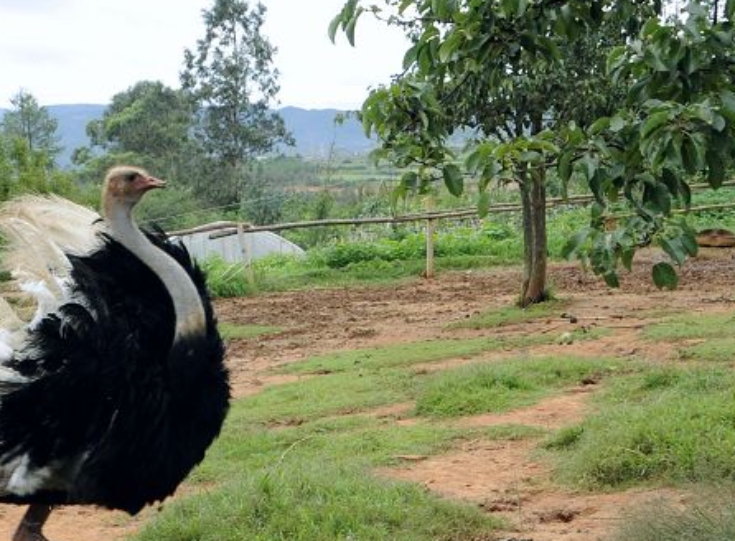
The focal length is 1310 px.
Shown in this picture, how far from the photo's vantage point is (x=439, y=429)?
812 centimetres

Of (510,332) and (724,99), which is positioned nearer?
(724,99)

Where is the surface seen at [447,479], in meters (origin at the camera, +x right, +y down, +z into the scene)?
(0.42, 1.07, 6.88)

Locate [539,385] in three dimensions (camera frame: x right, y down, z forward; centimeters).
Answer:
(120, 79, 916)

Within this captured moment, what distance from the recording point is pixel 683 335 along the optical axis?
11288mm

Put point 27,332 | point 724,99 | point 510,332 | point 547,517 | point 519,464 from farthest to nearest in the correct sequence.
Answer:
point 510,332 > point 519,464 > point 547,517 > point 27,332 > point 724,99

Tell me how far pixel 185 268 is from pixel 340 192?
31.9 metres

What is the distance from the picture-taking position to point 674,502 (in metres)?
5.83

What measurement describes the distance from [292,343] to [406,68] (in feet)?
31.7

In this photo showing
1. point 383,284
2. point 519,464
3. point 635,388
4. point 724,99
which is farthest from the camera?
point 383,284

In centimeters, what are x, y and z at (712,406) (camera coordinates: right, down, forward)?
(186, 73, 707)

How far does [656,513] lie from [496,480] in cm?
151

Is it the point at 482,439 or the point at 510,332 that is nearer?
the point at 482,439

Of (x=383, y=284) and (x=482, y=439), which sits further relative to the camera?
(x=383, y=284)

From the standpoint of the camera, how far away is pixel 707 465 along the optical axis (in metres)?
6.21

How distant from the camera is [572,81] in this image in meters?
12.4

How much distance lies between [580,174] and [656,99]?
0.32 meters

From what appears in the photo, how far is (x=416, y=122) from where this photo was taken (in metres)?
4.09

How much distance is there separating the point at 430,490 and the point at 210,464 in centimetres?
178

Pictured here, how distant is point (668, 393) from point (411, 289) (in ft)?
33.6

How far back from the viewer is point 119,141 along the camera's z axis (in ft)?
134

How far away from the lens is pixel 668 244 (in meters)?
3.04

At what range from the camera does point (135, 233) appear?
17.2ft
